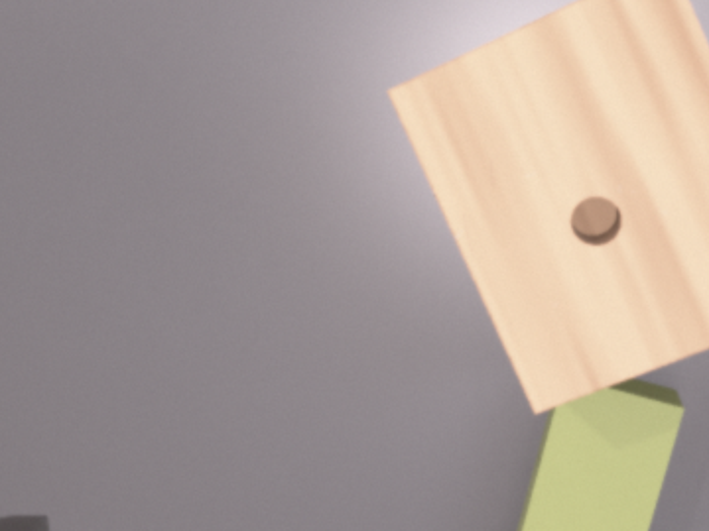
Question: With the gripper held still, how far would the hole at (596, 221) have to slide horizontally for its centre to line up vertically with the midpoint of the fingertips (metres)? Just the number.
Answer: 0.03

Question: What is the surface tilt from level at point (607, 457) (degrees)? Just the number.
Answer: 0

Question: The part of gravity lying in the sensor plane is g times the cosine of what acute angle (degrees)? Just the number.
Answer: 74

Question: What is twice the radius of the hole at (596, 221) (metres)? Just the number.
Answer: 0.01

